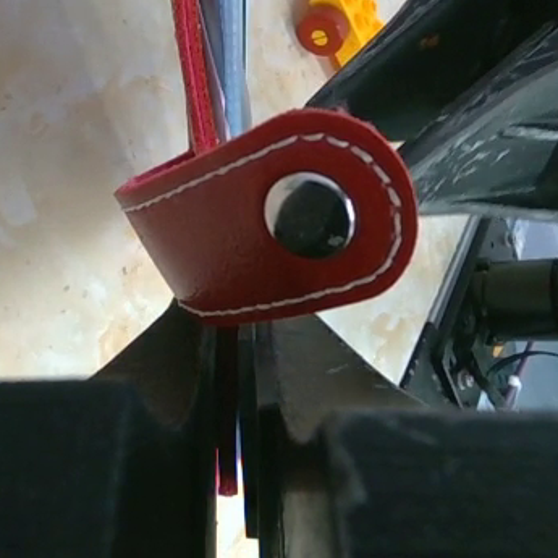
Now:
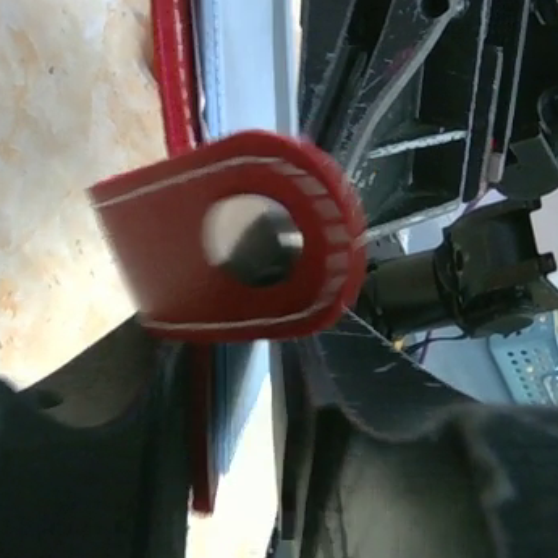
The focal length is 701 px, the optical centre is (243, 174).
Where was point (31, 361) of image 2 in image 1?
[150, 292]
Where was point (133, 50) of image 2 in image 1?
[282, 9]
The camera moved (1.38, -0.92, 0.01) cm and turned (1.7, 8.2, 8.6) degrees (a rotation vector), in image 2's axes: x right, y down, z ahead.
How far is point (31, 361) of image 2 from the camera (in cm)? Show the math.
Same point in image 1: (150, 292)
Lens distortion: small
Corrected for the turn = (150, 292) rotated by (-1.7, -8.2, -8.6) degrees = (66, 338)
Parallax in x = 66 − 31 = 35 px
Pixels from centre = 66 − 243 = -177 px
Depth = (focal length × move right − pixels from centre × move ahead) / parallax = (701 × 1.38 − (-177) × 0.01) / 35 = (967.38 − (-1.77)) / 35 = 969.15 / 35 = 27.7 cm
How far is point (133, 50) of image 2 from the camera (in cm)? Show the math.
Same point in image 1: (282, 9)
Lens distortion: small
Corrected for the turn = (282, 9) rotated by (-1.7, -8.2, -8.6) degrees = (158, 34)
Parallax in x = 158 − 133 = 25 px
Pixels from centre = 158 − 243 = -85 px
Depth = (focal length × move right − pixels from centre × move ahead) / parallax = (701 × 1.38 − (-85) × 0.01) / 25 = (967.38 − (-0.85)) / 25 = 968.23 / 25 = 38.7 cm
